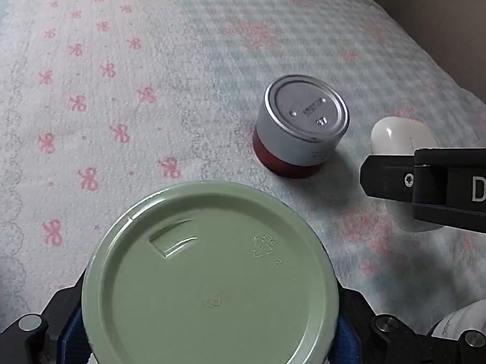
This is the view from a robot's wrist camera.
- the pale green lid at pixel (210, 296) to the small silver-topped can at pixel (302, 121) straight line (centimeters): 12.5
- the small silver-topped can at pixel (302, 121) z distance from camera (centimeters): 17.5
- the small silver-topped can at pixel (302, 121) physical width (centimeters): 4.8
